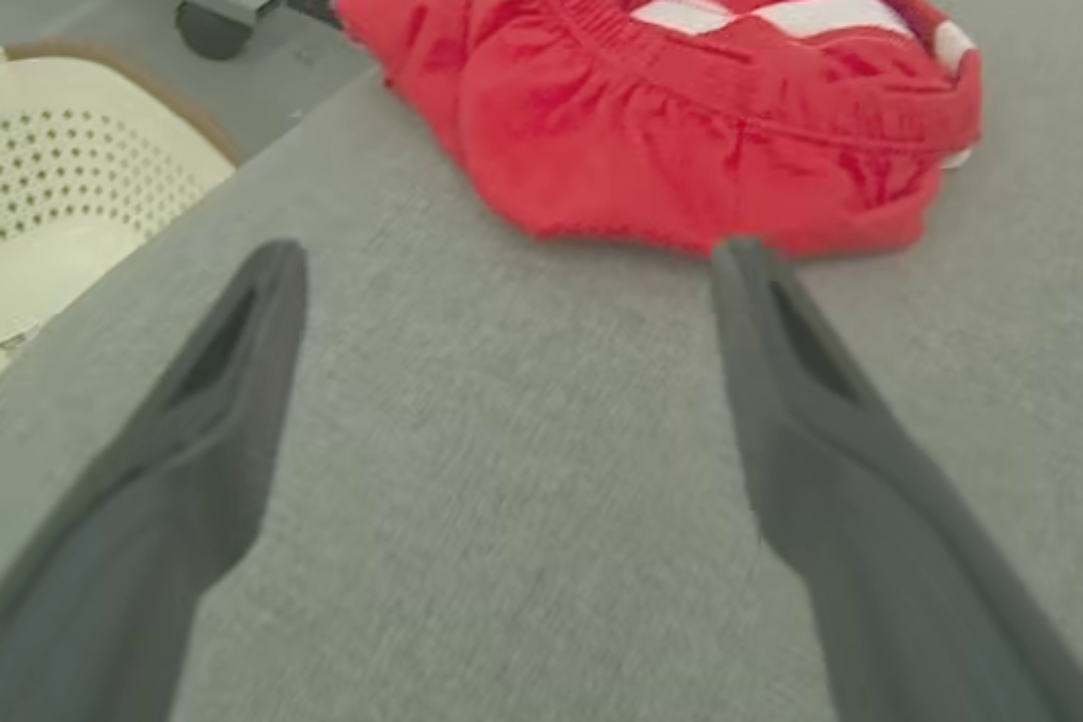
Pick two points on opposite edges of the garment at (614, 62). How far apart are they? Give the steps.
Real size ~ 19.6 cm
Edge pixels: (382, 62), (979, 62)
Size in pixels = 979 - 382 = 597 px
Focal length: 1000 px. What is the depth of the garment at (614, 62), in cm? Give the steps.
Distance from the camera = focal length * real size / size in pixels = 1000 * 19.6 / 597 = 32.8 cm
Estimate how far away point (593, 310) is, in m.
0.277
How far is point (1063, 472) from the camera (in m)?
0.243
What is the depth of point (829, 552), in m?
0.078
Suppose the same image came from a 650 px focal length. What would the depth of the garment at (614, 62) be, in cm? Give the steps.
Distance from the camera = focal length * real size / size in pixels = 650 * 19.6 / 597 = 21.3 cm
